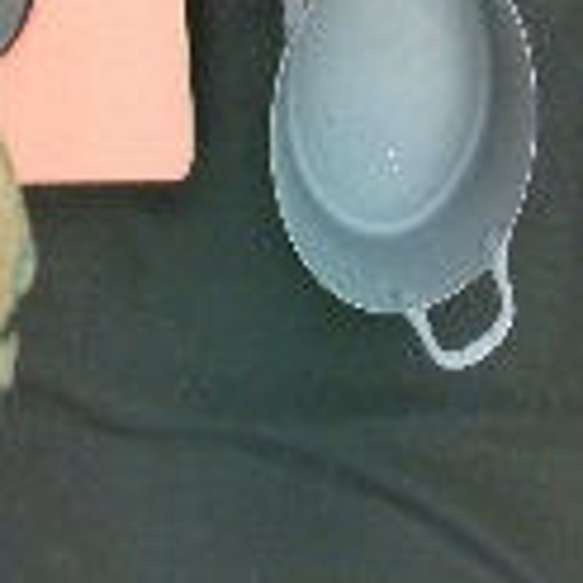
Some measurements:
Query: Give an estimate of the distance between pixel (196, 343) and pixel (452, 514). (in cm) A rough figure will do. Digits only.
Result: 20
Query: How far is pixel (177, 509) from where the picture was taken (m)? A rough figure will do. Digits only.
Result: 0.39
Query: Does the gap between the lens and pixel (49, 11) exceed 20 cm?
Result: Yes
